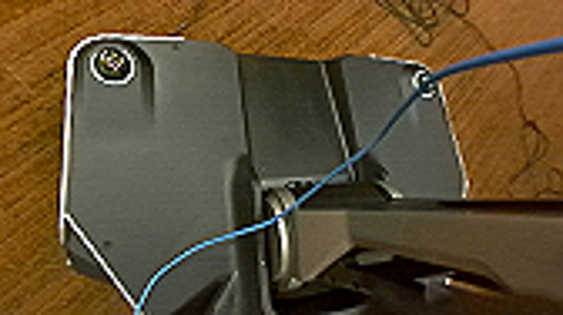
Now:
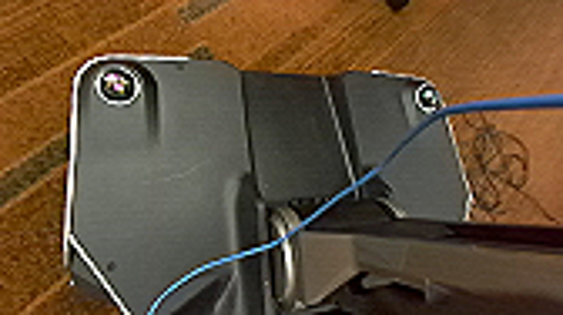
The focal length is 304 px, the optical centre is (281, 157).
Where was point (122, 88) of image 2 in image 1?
[118, 68]
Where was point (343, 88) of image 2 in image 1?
[340, 72]
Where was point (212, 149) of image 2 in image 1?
[209, 130]
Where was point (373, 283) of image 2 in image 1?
[368, 259]
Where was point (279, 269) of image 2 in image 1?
[276, 248]
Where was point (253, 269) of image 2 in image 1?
[249, 250]
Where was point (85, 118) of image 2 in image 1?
[80, 98]
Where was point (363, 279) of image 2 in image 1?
[357, 256]
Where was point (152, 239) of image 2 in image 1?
[149, 219]
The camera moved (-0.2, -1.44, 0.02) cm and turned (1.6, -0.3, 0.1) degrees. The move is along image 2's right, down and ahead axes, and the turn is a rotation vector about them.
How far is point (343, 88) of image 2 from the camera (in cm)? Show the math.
In image 1: (340, 72)
Lens distortion: small
Corrected for the turn = (340, 72) rotated by (-1.6, 0.3, -0.1) degrees = (341, 81)
Disparity in y = 81 - 88 = -7 px, too small to triangulate
Depth by eye ≈ 55.1 cm
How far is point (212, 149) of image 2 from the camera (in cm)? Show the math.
In image 1: (209, 130)
Lens distortion: small
Corrected for the turn = (209, 130) rotated by (-1.6, 0.3, -0.1) degrees = (211, 139)
Disparity in y = 139 - 149 = -10 px
Pixels from centre = 139 - 157 = -18 px
Depth = (focal length · move down - pixels from centre · move ahead) / disparity = (304 · (-1.44) - (-18) · 0.02) / (-10) = (-437.76 - (-0.36)) / (-10) = -437.4 / (-10) = 43.7 cm
